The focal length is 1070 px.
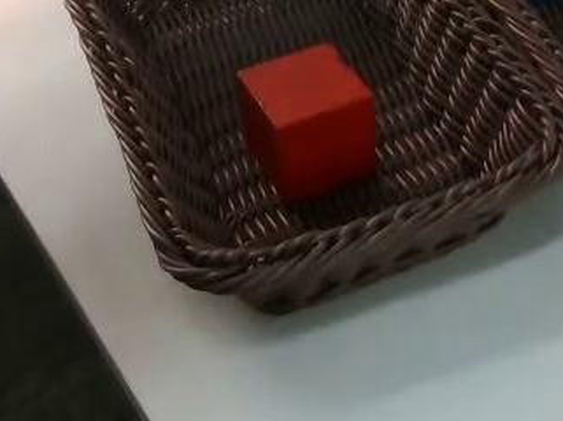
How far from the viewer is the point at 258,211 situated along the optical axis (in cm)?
52.2

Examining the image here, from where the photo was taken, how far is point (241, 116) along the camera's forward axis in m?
0.574

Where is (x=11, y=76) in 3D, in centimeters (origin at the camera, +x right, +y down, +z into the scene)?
(-15.3, -7.6, 62.5)

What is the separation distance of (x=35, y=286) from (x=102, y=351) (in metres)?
1.118

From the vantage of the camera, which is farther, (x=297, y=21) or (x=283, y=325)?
(x=297, y=21)

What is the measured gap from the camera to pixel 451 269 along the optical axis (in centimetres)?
49.5

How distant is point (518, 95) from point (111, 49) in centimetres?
19.9

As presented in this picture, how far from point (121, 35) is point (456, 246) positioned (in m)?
0.223

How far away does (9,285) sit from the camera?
1579 mm

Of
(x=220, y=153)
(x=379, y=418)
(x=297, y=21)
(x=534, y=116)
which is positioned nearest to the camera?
(x=379, y=418)

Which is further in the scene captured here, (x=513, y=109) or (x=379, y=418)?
(x=513, y=109)

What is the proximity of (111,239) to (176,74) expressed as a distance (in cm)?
11.5

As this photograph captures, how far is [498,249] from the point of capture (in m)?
0.501

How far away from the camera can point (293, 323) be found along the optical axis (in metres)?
0.482

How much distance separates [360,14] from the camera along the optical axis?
62.0cm

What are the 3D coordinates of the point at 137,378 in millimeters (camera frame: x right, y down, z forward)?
(-63, 74, 471)

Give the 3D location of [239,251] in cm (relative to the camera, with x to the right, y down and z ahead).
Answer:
(-1.7, 1.7, 43.4)

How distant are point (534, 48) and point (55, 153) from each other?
25.4 centimetres

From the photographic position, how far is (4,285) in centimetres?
157.9

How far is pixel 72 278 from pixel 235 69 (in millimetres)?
155

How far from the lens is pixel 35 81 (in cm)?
62.0

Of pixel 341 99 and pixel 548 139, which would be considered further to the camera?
pixel 341 99

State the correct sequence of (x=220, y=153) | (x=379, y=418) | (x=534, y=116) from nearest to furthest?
(x=379, y=418), (x=534, y=116), (x=220, y=153)
